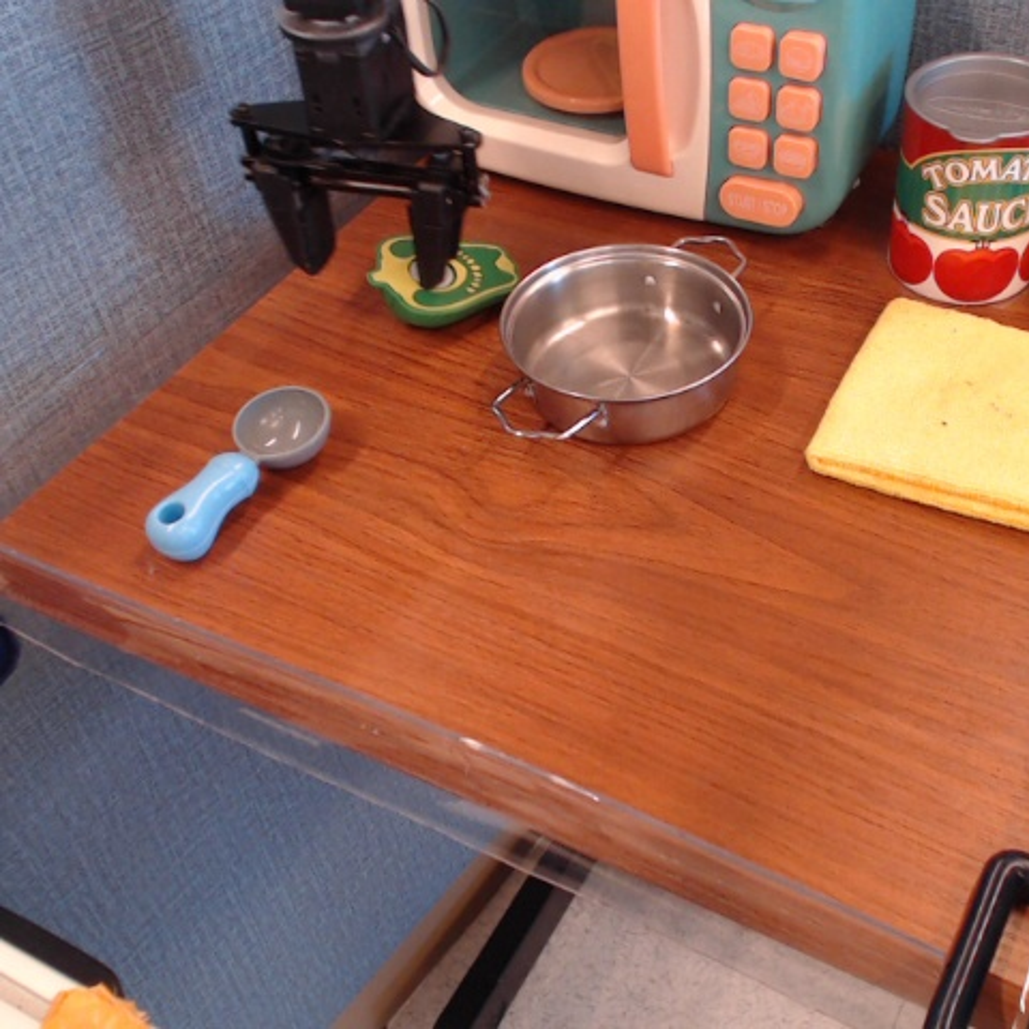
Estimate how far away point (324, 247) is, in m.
0.563
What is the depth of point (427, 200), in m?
0.514
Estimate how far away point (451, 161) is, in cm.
51.8
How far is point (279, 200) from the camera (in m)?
0.529
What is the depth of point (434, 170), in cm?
51.4
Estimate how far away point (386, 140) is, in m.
0.508
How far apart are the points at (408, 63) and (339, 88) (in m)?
0.041
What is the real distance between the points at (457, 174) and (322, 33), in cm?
7.6
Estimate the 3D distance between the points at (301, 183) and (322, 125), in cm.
3.2
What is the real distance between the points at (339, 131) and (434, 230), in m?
0.051
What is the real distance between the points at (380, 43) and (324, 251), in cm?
10.4
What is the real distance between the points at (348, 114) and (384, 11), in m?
0.040
